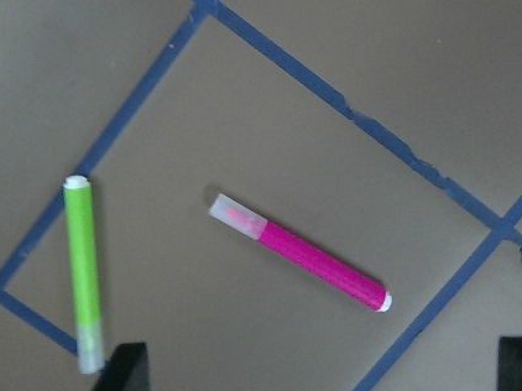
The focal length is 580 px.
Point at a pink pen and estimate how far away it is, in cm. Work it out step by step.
Location: (226, 210)
Edge pixels: (214, 203), (390, 304)
Span in the image = sqrt((390 - 214)^2 + (304 - 203)^2) = 203 px
Actual span: about 13.2 cm
Depth = focal length * actual span / span in the image = 580 * 13.2 / 203 = 37.7 cm
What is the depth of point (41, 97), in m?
0.363
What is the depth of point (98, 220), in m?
0.376
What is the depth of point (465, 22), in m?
0.352
